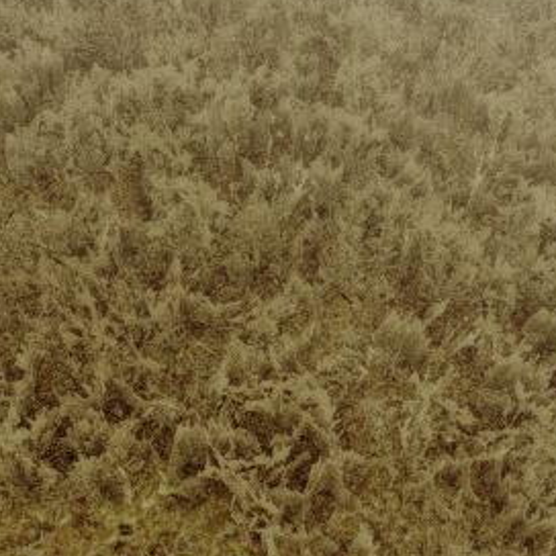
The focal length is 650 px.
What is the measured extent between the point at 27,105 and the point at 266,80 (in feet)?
5.91

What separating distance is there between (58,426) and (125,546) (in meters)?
0.66

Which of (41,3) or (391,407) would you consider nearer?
(391,407)

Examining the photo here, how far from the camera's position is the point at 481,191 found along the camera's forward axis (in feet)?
14.1

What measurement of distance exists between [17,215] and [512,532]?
3301 millimetres

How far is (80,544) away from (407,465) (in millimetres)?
1685

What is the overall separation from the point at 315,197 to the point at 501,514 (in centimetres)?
216

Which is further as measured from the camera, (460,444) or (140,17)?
(140,17)

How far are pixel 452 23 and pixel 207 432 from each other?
413 cm

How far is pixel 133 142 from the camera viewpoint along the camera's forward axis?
3997mm

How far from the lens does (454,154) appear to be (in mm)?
4306

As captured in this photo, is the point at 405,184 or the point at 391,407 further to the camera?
the point at 405,184

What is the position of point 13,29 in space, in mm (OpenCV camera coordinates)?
(-1955, -1846, 4854)

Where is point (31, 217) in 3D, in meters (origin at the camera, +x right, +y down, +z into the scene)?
(-1.57, -0.39, 4.22)

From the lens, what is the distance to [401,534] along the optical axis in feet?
10.8

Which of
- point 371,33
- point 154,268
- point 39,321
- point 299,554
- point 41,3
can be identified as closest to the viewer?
point 299,554

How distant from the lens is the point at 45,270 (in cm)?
337

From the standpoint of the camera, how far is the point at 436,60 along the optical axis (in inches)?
203

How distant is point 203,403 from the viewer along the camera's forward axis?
3400mm

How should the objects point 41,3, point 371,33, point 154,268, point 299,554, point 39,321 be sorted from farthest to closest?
point 41,3 → point 371,33 → point 154,268 → point 39,321 → point 299,554

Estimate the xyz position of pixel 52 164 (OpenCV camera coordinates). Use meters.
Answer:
(-1.50, -0.76, 4.38)

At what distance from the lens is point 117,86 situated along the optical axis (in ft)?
14.4

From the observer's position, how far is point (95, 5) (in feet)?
16.0
